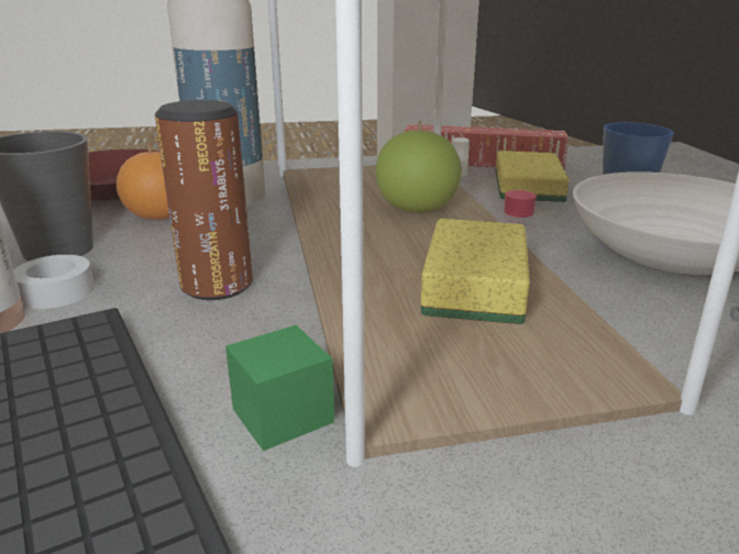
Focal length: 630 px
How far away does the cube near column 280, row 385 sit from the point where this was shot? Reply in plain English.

The distance from the camera to the cube near column 280, row 385 is 30.8 cm.

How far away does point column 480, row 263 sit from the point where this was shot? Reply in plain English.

The distance from the camera to point column 480, row 263 is 42.7 cm.

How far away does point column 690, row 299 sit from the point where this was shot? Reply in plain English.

The distance from the camera to point column 690, row 299 is 46.2 cm.

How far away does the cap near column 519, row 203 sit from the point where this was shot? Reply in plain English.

The distance from the camera to the cap near column 519, row 203 is 61.6 cm.

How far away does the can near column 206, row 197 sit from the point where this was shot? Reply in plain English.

The distance from the camera to the can near column 206, row 197 is 42.7 cm.

